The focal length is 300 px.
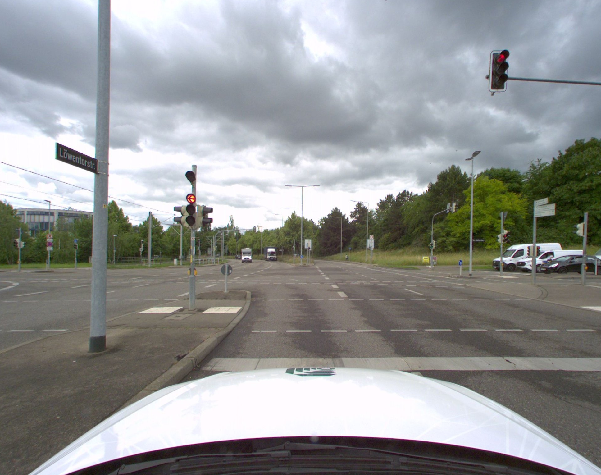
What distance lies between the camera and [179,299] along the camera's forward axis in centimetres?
1017

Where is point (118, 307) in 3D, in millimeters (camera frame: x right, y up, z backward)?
(-5441, -2070, -9013)

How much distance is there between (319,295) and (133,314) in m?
5.96

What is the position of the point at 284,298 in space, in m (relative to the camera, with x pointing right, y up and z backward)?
(-0.56, -2.10, -10.34)

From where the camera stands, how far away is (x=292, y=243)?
61.1 meters

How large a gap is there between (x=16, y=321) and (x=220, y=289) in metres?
6.74

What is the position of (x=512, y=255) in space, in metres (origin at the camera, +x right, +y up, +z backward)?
(20.23, -1.73, -28.27)

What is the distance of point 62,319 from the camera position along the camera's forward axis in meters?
7.28

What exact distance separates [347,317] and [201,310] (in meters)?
3.99

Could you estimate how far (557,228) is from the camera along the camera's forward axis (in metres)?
43.5

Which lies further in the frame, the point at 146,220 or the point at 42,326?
the point at 146,220

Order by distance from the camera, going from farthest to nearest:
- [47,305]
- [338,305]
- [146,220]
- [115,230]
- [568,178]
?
[146,220] > [115,230] > [568,178] > [47,305] > [338,305]

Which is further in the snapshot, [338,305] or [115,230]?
[115,230]

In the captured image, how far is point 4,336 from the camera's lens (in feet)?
18.8

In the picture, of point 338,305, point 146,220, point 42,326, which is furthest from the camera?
point 146,220

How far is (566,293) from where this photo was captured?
35.4 feet

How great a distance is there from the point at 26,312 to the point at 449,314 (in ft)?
37.2

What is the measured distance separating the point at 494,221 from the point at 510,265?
59.7ft

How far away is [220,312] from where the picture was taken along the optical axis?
306 inches

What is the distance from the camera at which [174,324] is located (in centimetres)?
644

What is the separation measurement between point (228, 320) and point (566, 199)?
55.0 meters

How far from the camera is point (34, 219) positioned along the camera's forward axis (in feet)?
231

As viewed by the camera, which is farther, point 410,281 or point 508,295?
point 410,281
